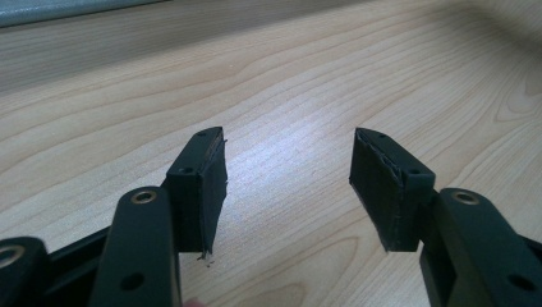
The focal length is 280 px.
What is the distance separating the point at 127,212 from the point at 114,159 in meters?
0.078

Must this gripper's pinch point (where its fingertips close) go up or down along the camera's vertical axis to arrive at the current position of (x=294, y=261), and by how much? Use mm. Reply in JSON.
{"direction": "down", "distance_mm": 50}

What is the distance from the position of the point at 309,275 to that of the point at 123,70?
0.492ft

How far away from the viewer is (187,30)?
18.5 centimetres

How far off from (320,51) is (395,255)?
0.150 m

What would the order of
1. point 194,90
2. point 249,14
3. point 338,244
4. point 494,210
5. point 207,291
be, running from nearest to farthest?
point 494,210 < point 207,291 < point 338,244 < point 194,90 < point 249,14

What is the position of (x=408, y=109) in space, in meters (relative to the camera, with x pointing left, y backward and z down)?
(-0.103, -0.208, -0.033)

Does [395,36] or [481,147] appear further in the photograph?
[395,36]

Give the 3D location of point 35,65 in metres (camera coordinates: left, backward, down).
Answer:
(0.124, -0.145, -0.046)

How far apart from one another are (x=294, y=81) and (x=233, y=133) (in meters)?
0.063

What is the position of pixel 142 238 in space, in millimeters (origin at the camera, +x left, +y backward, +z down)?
(28, -61, 19)

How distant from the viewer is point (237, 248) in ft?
0.427

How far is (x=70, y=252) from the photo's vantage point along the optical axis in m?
0.066

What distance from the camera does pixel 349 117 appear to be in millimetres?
188

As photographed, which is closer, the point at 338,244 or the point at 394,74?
the point at 338,244

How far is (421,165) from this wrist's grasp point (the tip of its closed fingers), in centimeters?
4.7

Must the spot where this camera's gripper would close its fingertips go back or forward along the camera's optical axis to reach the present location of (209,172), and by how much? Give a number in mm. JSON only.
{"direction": "back", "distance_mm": 27}

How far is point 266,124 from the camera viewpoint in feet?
0.549

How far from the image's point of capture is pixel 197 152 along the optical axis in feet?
0.289

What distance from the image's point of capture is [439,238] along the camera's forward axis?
69 mm

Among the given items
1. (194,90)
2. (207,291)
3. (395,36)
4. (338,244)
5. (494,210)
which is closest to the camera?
(494,210)

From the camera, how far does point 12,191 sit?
0.117 m

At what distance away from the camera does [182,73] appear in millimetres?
168

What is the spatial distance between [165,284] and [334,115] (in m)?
0.156

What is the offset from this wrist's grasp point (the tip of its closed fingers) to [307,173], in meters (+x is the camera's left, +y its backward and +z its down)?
(-0.011, -0.047, 0.009)

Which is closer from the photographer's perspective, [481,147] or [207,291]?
[207,291]

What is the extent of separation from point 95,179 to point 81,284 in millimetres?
77
